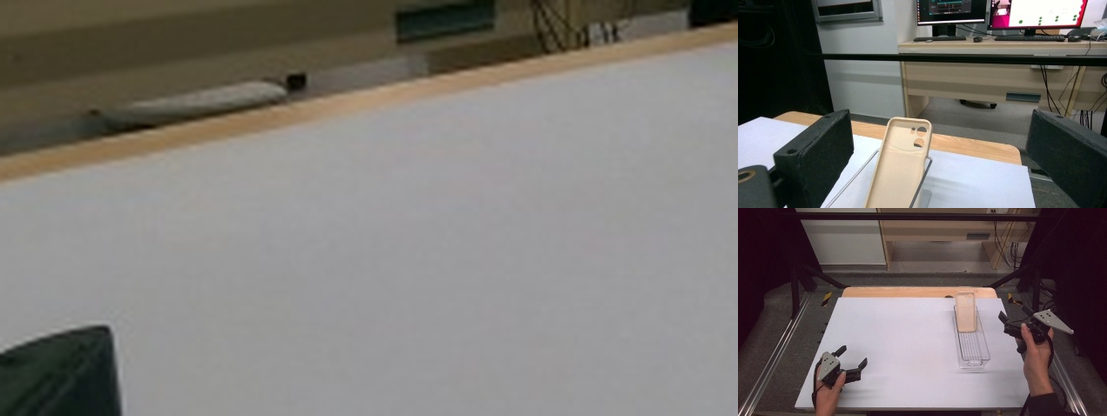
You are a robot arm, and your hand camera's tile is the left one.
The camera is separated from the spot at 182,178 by 40.4 centimeters.
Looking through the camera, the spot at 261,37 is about 153.6 centimeters away.
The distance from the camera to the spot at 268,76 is 156.7 centimeters.
